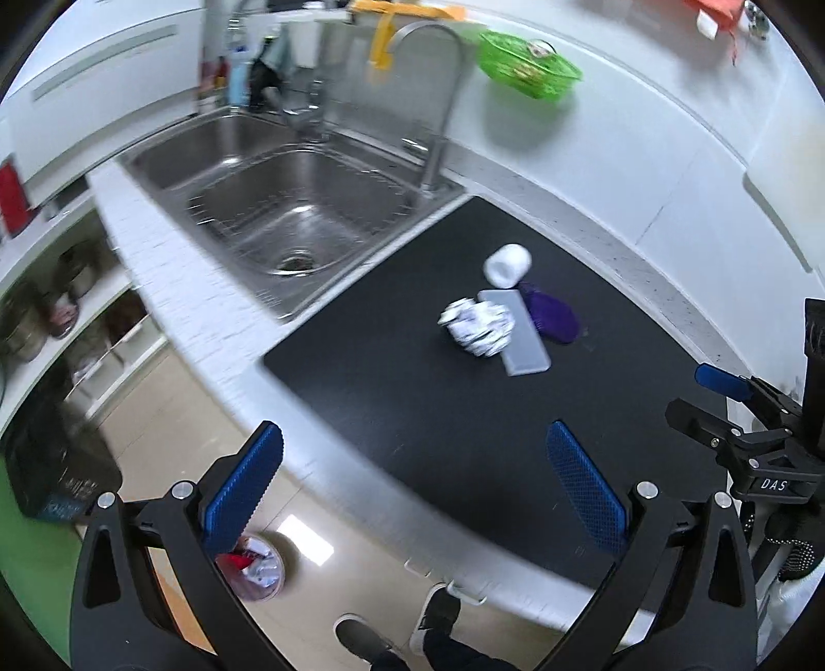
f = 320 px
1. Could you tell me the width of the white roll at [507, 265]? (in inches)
1.8 in
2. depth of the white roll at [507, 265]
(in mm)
351 mm
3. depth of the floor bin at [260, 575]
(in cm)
64.5 cm
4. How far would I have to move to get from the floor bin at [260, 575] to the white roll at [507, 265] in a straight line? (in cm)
100.1 cm
